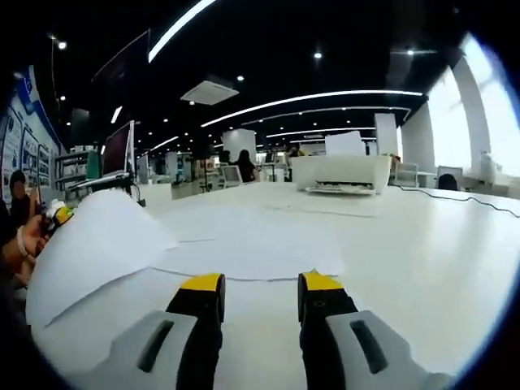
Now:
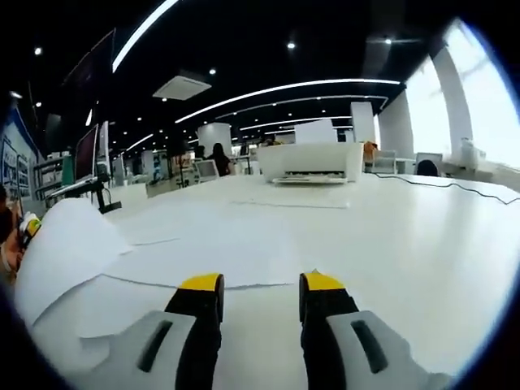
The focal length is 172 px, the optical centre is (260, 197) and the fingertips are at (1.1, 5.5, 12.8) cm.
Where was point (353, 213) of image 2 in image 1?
[377, 223]
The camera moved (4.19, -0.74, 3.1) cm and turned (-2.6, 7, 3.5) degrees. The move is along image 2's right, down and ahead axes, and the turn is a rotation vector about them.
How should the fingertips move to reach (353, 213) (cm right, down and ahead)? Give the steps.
Match in image 1: (377, 223)
Lens distortion: too large to triangulate
Depth ≈ 28.6 cm
Right of the camera ≈ 17.4 cm
Down from the camera ≈ 2.9 cm
Offset = (right, down, depth) - fingertips = (17.4, 2.9, 28.6) - (1.1, 5.5, 12.8) = (16.3, -2.6, 15.8) cm
Would closing now pinch that exact spot? no
